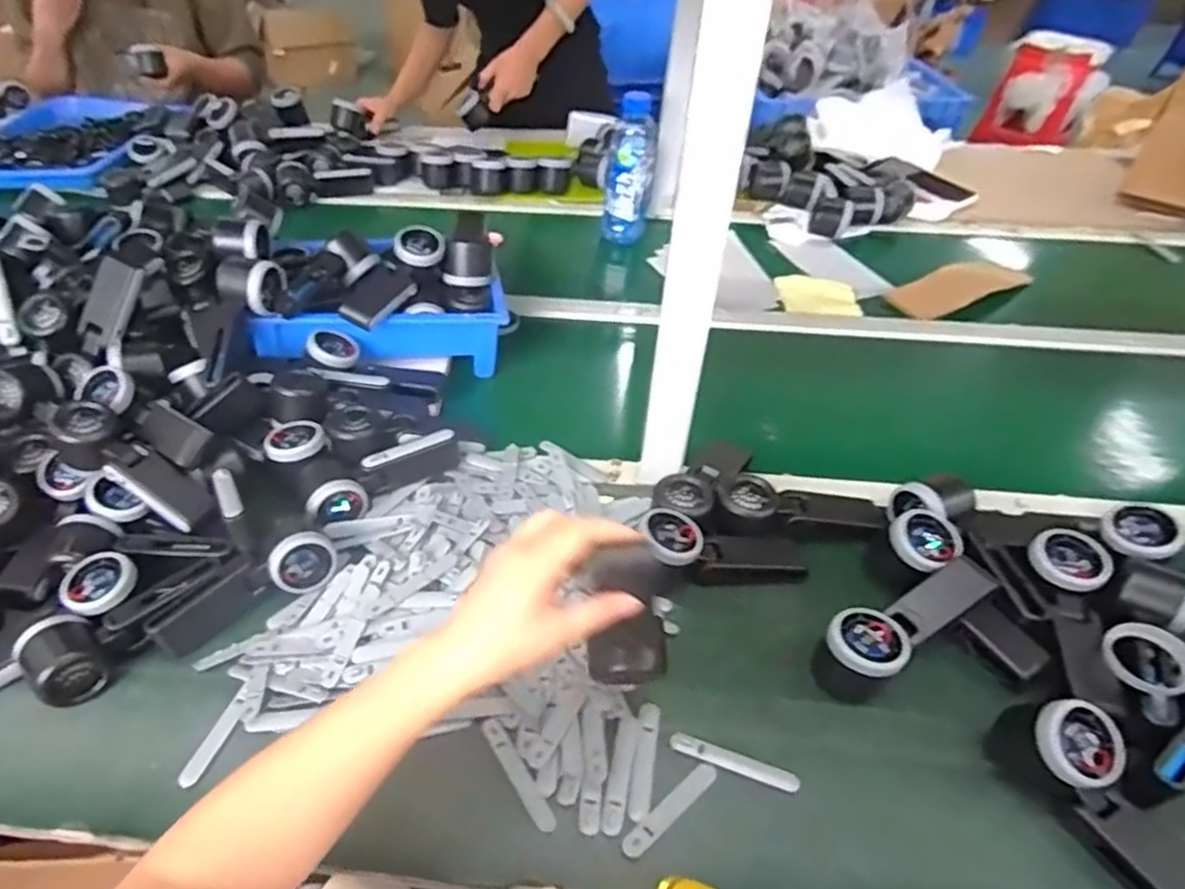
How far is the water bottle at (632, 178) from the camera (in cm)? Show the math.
Endpoints: (639, 91), (619, 245)
Real size ≈ 24.3 cm
Size in pixels = √((639 − 619)² + (245 − 91)²) = 155 px
Focal length ≈ 700 px
Distance = focal length × real size ÷ size in pixels = 700 × 24.3 ÷ 155 = 109.7 cm
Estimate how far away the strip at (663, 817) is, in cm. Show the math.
Endpoints: (624, 855), (713, 766)
Real size ≈ 9.0 cm
Size in pixels = √((713 − 624)² + (855 − 766)²) = 126 px
Distance = focal length × real size ÷ size in pixels = 700 × 9.0 ÷ 126 = 50.0 cm
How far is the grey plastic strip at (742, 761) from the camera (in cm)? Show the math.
Endpoints: (669, 739), (800, 787)
Real size ≈ 10.5 cm
Size in pixels = √((800 − 669)² + (787 − 739)²) = 140 px
Distance = focal length × real size ÷ size in pixels = 700 × 10.5 ÷ 140 = 52.5 cm
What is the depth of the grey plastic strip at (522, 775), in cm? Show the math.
Endpoints: (488, 719), (550, 833)
Real size ≈ 9.7 cm
Size in pixels = √((550 − 488)² + (833 − 719)²) = 130 px
Distance = focal length × real size ÷ size in pixels = 700 × 9.7 ÷ 130 = 52.2 cm
